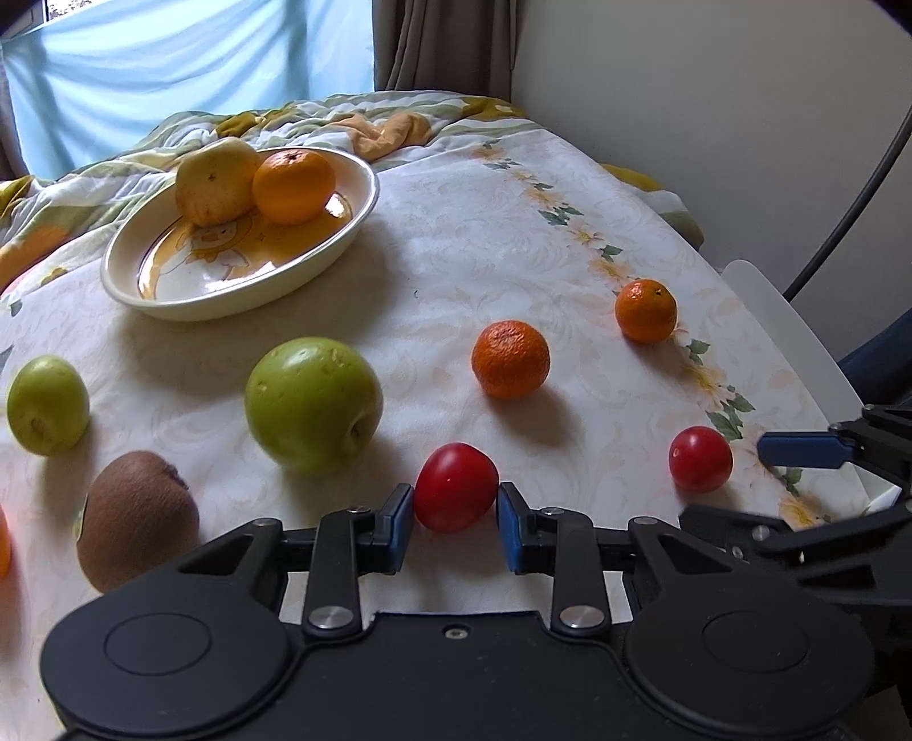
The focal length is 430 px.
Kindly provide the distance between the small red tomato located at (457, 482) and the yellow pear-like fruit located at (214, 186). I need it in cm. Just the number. 24.9
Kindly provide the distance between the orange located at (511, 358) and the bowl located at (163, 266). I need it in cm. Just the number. 24.1
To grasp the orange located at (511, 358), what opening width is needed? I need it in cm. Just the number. 3.4
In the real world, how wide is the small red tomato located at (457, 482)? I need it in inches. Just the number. 1.0
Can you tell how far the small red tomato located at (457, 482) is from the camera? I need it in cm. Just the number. 13.9
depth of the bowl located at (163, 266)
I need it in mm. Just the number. 230
